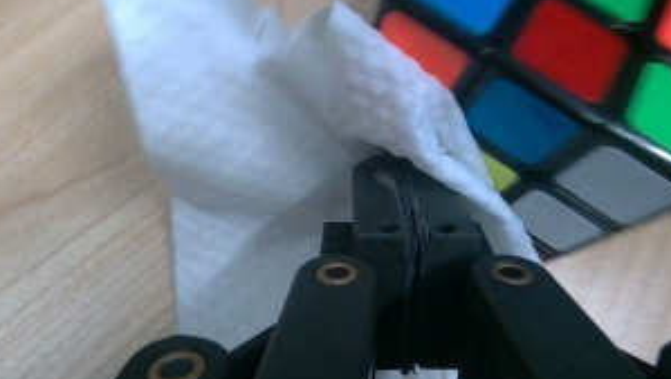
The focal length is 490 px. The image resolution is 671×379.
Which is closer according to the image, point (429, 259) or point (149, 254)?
point (429, 259)

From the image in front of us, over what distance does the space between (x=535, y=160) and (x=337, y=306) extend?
4.9 cm

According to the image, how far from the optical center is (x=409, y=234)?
0.066 meters

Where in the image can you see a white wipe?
(245, 146)

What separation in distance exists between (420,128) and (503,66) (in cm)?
1.7

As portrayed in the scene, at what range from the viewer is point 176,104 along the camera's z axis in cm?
8.6

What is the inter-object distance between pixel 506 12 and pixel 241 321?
0.242ft

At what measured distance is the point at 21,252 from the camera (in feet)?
0.341

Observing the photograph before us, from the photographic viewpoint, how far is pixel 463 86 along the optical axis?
0.078 m

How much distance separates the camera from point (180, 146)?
0.089m

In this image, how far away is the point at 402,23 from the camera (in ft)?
0.262

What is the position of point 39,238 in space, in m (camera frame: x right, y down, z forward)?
(-0.063, 0.010, 0.105)

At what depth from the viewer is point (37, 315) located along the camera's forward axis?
3.95 inches

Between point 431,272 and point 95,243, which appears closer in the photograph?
point 431,272

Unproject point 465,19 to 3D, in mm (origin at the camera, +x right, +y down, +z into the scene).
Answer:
(21, -28, 78)

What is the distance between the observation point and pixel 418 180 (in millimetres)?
77

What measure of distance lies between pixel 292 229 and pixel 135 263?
38 mm

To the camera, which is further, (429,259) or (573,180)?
(573,180)
